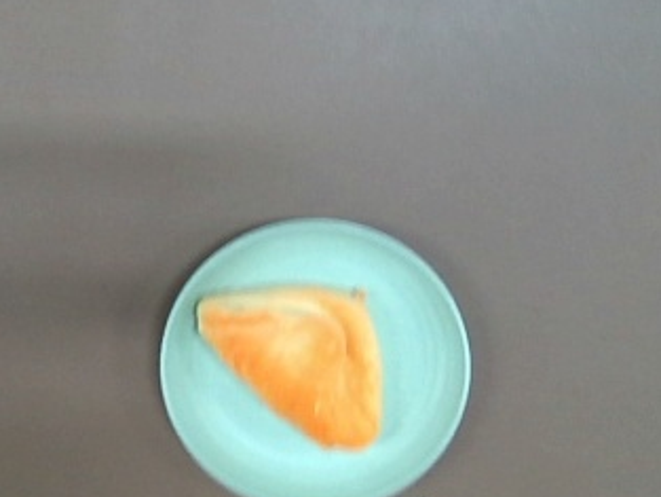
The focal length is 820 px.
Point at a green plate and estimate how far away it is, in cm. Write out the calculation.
Position in the image: (239, 443)
Edge pixels: (161, 365), (469, 365)
Apparent span = 469 − 161 = 308 px
Actual span ≈ 20.0 cm
Distance from the camera = focal length × actual span / apparent span = 820 × 20.0 / 308 = 53.2 cm
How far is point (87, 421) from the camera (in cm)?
56.8
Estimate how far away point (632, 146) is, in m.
0.51
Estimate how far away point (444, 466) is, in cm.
55.4
